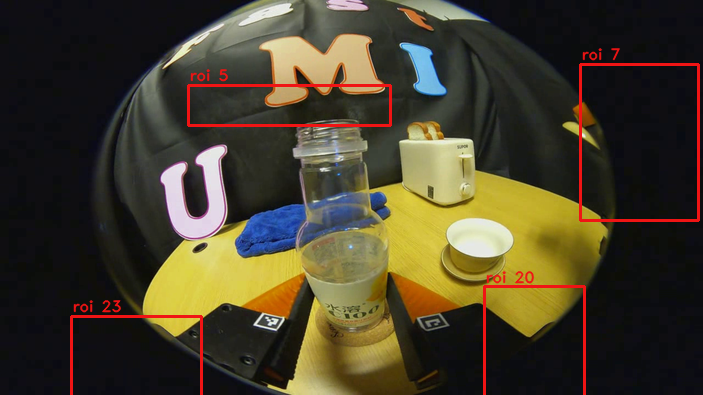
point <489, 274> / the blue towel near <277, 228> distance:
346 mm
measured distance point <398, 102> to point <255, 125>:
424 mm
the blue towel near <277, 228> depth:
305 mm
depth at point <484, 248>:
167 mm
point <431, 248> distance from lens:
230 mm
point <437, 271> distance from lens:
183 mm
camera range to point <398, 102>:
455 mm
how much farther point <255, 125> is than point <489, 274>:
232 mm
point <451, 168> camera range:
309 mm
